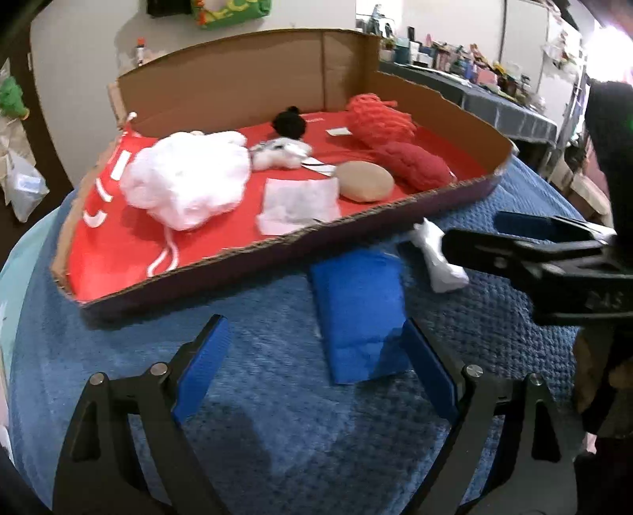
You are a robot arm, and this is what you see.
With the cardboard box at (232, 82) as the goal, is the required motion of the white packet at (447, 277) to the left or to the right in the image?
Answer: Left
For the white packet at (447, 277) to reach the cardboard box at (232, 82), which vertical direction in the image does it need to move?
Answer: Up
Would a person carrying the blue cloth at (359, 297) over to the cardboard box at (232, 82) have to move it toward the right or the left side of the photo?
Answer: Left
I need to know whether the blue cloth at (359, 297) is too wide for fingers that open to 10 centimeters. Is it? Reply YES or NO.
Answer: NO
